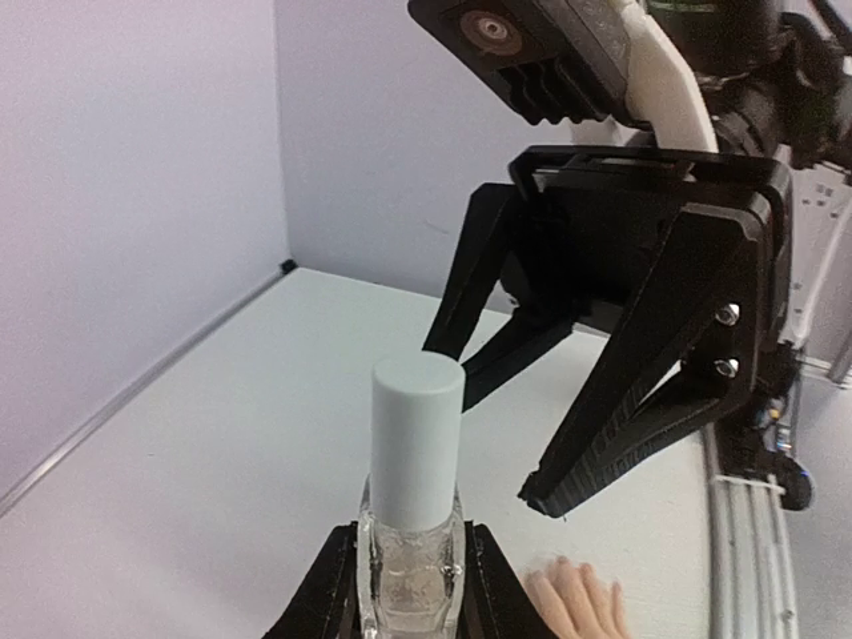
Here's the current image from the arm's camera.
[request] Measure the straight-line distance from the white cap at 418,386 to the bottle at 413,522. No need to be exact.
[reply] Approx. 0.03 meters
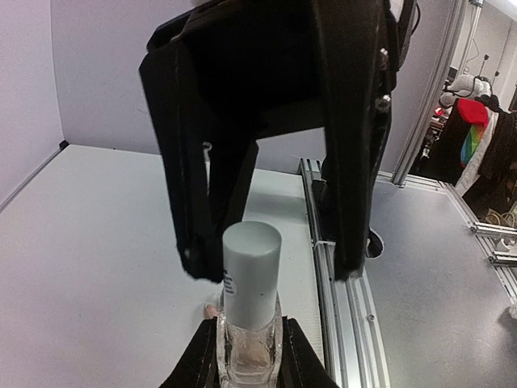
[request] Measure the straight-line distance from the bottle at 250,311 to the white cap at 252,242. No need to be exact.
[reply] Approx. 0.02 meters
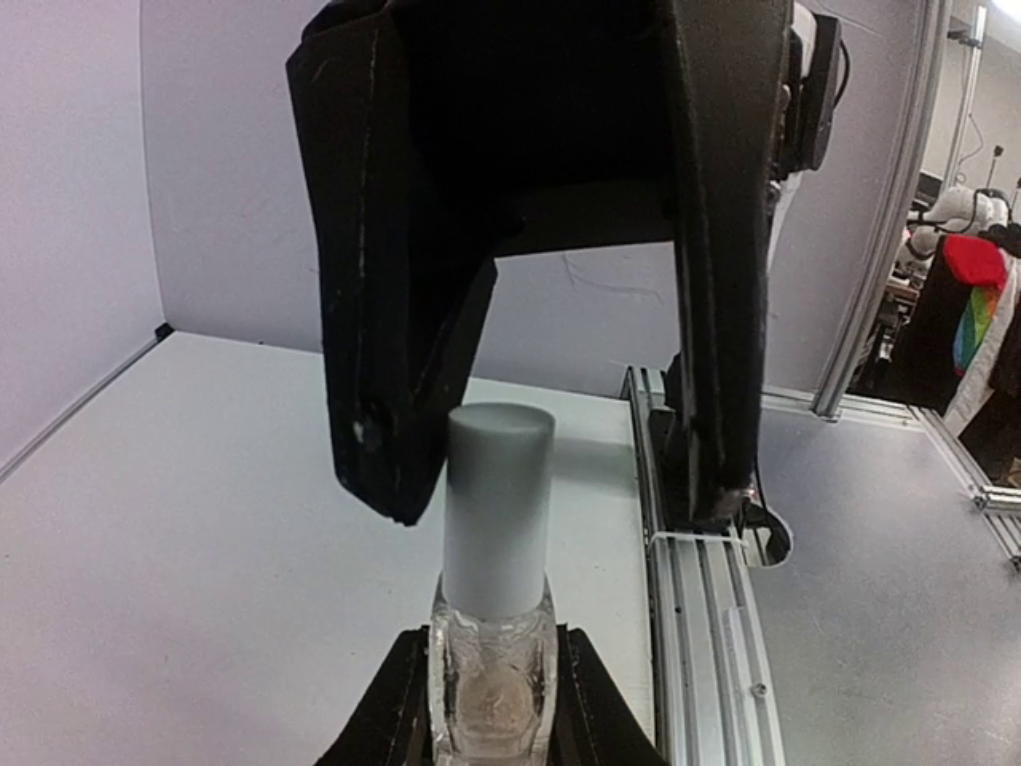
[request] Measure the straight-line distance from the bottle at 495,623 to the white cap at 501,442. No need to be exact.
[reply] Approx. 0.03 meters
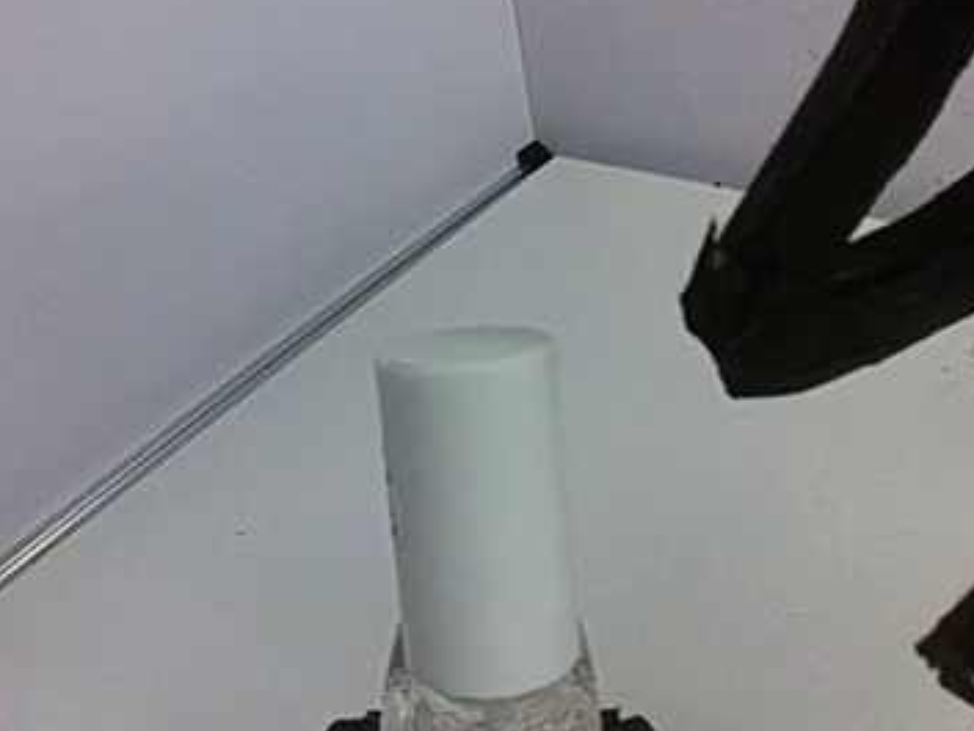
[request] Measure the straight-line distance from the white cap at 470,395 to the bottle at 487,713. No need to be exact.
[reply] Approx. 0.03 meters
